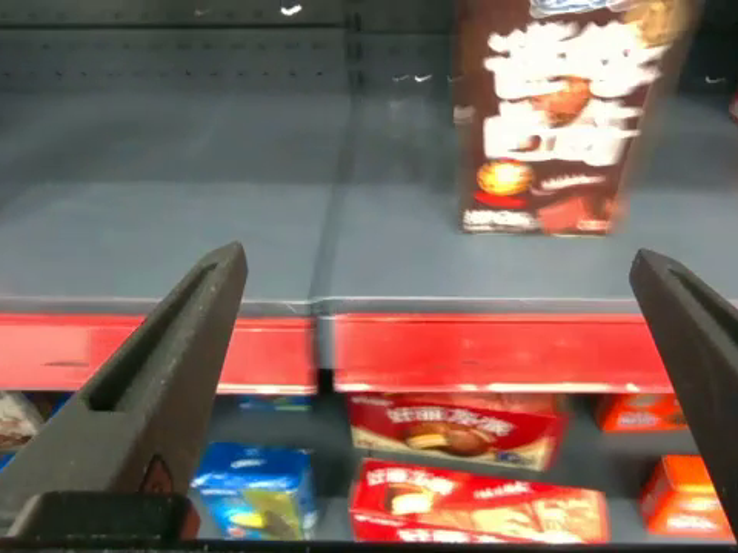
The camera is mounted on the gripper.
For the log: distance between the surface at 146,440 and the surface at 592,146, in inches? 9.9 inches
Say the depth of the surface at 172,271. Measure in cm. 28.8 centimetres
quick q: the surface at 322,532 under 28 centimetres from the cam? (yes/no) no
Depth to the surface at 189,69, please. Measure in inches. 19.3 inches
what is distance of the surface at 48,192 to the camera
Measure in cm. 36.3 centimetres
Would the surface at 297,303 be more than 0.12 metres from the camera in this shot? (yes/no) yes
